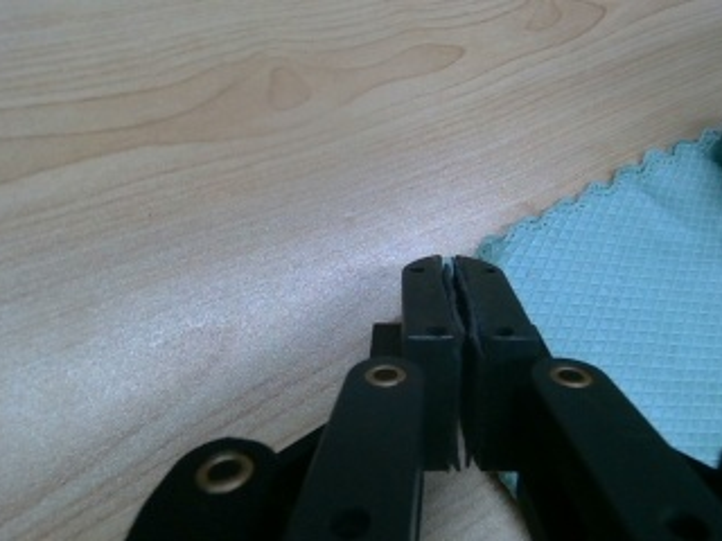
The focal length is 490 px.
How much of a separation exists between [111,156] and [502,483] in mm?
114

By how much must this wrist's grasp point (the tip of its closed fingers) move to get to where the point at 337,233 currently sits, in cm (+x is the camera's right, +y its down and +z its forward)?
(-2.4, -1.7, 0.7)

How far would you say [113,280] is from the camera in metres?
0.107

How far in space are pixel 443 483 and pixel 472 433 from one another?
3.0 centimetres

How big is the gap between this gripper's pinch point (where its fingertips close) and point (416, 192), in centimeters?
3.2

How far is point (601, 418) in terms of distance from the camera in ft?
0.190

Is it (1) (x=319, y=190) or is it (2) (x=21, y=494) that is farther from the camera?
(1) (x=319, y=190)

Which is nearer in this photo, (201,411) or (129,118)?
(201,411)

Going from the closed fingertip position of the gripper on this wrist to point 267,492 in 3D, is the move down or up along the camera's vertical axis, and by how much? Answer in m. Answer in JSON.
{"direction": "down", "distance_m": 0.018}

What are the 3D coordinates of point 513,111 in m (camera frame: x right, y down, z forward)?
(0.046, -0.048, 0.145)

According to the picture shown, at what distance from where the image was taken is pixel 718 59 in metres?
0.172

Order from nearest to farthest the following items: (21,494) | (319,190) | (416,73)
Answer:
(21,494) < (319,190) < (416,73)

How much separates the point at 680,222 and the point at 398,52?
0.097 metres

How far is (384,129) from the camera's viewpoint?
134mm

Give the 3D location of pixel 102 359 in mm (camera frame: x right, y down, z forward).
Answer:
(-51, 18, 100)

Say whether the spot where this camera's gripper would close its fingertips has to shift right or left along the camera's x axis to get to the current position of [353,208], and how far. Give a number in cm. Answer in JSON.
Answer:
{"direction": "left", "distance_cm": 2.0}

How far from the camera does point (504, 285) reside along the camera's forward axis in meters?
0.088

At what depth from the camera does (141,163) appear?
0.119 meters

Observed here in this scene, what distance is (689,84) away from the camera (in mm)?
163

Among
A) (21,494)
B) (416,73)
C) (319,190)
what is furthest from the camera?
(416,73)

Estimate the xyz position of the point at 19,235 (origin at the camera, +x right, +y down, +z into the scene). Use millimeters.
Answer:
(-71, -7, 108)

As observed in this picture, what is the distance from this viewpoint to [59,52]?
5.06 inches

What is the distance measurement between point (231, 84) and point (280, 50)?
1.9 cm

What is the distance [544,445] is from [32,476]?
0.088m

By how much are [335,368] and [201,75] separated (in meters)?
0.085

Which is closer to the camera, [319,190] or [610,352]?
[610,352]

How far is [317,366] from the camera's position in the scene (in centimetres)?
10.5
